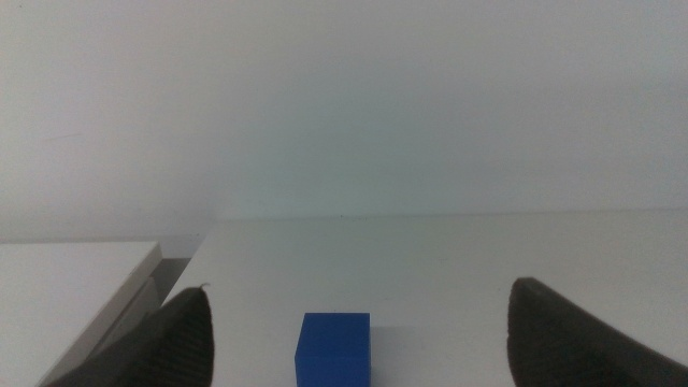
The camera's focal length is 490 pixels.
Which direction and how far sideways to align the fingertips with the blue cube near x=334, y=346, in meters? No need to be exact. 0.01 meters left
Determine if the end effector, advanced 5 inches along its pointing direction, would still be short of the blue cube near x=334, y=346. yes
